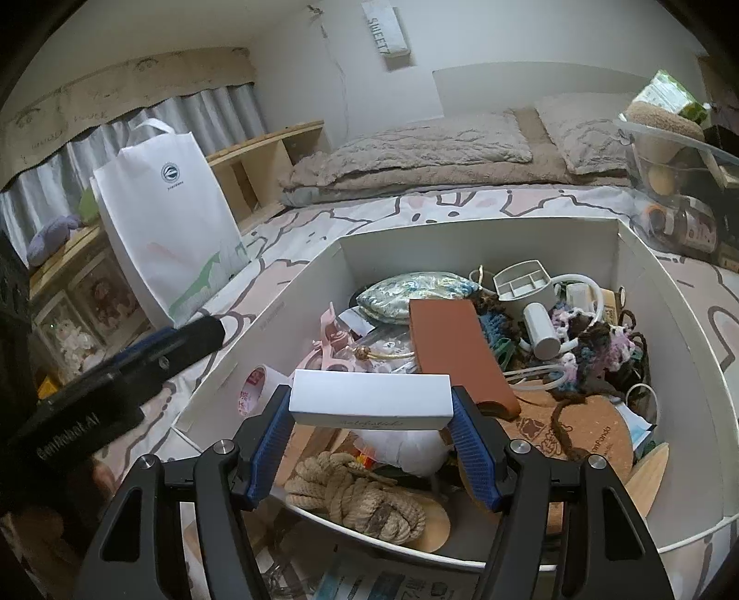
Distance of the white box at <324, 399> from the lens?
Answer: Approx. 10.4 cm.
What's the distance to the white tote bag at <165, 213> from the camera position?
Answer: Approx. 40.5 cm.
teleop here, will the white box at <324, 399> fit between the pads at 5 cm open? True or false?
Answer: True.
